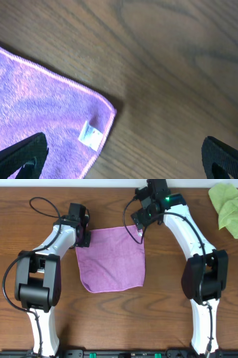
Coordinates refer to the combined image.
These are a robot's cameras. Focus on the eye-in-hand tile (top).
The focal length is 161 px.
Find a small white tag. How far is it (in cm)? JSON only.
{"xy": [90, 135], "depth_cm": 18.5}
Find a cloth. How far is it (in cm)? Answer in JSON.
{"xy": [25, 109], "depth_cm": 18.0}
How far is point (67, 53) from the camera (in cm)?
18.6
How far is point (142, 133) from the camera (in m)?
0.191
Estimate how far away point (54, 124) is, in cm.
18.3
